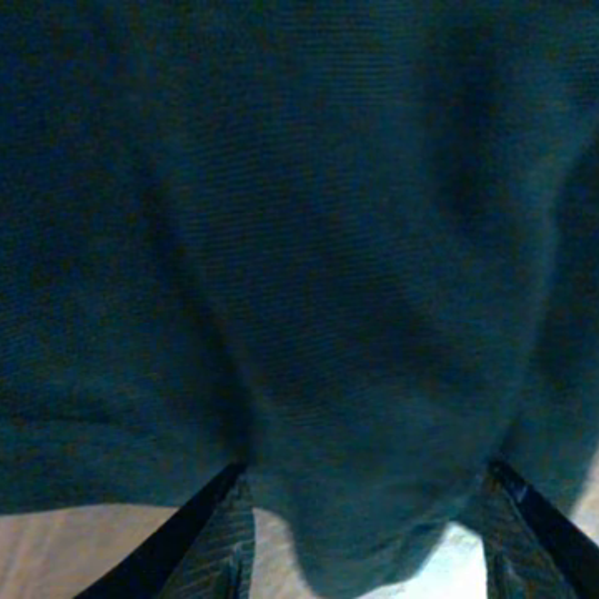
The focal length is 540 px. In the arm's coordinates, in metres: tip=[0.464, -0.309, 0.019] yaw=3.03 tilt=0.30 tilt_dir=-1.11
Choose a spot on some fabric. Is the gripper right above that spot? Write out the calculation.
Fabric: pixel (278, 230)
Spot straight below the gripper: (376, 456)
Error right in the image ≈ -0.018 m
Error up in the image ≈ 0.045 m
Image right, in the arm's axes = (cos(yaw), sin(yaw)) = (cos(3.03), sin(3.03)) = (-0.994, 0.111)
Image up, in the arm's axes = (-sin(yaw), cos(yaw)) = (-0.111, -0.994)
Move = error right × image right + error up × image up = -0.018 × (-0.994, 0.111) + 0.045 × (-0.111, -0.994) = (0.013, -0.047) m
Target = tip + move = (0.464, -0.309) + (0.013, -0.047) = (0.477, -0.356) m
Distance to move = √(0.013² + (-0.047)²) = 0.049 m
Lined up (within 0.02 m)? 0.049 ≥ 0.02, so no
